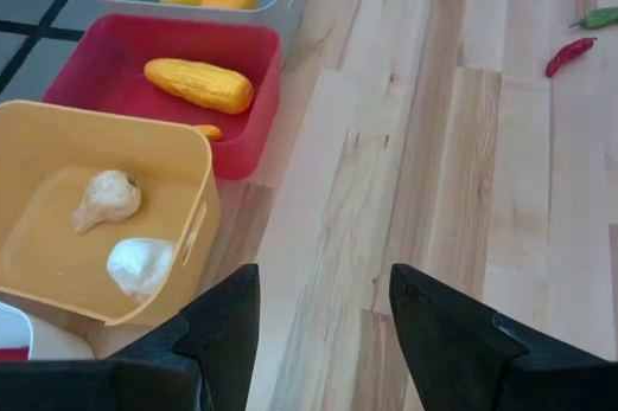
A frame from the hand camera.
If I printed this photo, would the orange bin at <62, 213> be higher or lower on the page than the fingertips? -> Higher.
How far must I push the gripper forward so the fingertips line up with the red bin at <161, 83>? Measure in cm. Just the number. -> 30.3
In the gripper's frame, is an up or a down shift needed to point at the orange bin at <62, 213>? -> down
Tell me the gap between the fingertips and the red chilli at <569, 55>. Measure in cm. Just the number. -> 40.4
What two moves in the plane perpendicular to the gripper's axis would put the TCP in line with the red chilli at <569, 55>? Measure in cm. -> right by 25.8, up by 7.7
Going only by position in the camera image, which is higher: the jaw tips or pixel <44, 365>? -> The jaw tips.
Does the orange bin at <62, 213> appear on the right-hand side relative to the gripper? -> Nope.
